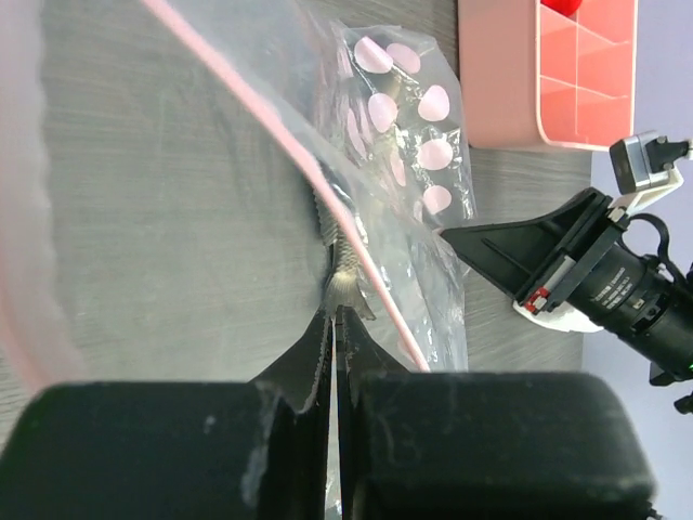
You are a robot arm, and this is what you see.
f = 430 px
How far away from the viewer does the spot at <126, 213> sit in cm? Just the number.

22.8

What's the straight distance from the spot at <347, 268> over to the spot at <463, 336> in cm? Just the number.

18.0

Depth-wise, which is further back, the spot at <463, 336> or the spot at <102, 278>?

spot at <463, 336>

So how far is the spot at <70, 476> from the spot at <126, 213> in cm? Just the number.

22.5

closest to cam between the spot at <70, 476> and the spot at <347, 268>?

spot at <70, 476>

I need to know which is nearer the camera, the spot at <250, 114> or the spot at <420, 483>.

spot at <420, 483>

